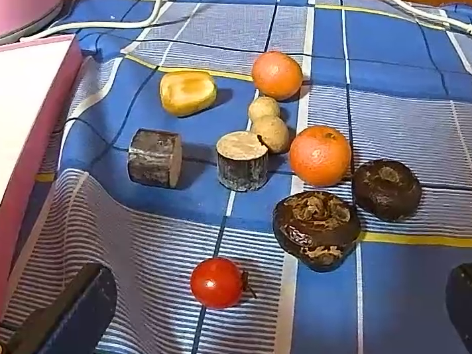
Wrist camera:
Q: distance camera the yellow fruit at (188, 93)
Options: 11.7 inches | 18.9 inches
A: 11.7 inches
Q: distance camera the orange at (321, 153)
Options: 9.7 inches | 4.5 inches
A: 9.7 inches
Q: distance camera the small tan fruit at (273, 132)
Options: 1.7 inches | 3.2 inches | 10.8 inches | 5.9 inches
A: 10.8 inches
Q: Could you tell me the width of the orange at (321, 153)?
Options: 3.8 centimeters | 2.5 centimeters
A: 3.8 centimeters
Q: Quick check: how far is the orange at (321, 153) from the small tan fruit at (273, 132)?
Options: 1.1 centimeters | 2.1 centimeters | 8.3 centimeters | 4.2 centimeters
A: 4.2 centimeters
